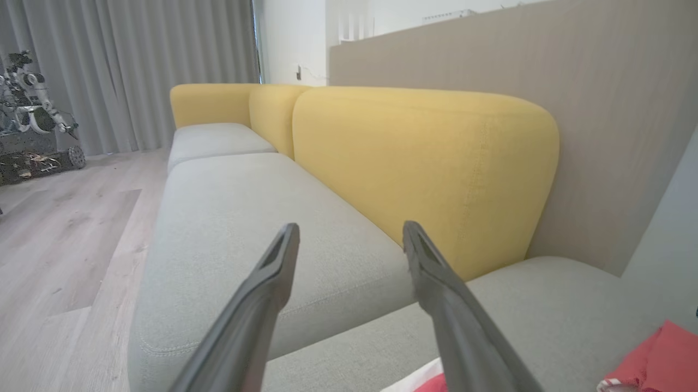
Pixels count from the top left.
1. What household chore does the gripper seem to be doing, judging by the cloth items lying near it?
picking up clothes or cloths
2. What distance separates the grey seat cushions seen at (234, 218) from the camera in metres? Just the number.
0.70
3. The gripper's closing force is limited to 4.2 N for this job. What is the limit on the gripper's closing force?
4.2 N
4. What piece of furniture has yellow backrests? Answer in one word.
sofa
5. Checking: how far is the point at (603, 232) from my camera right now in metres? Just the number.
0.58
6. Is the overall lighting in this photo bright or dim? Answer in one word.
bright
